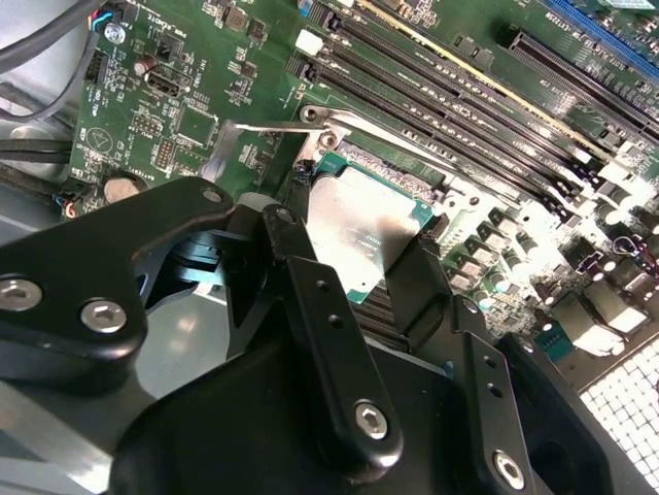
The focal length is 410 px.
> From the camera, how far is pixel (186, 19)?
Approximately 16.6 cm
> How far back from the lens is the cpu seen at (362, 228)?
Approximately 15.5 cm
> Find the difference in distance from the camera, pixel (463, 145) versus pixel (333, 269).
Approximately 9.2 cm
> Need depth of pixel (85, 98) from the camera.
Approximately 18.4 cm
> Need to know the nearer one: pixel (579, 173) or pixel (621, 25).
Pixel (621, 25)
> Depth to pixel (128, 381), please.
Approximately 6.6 cm
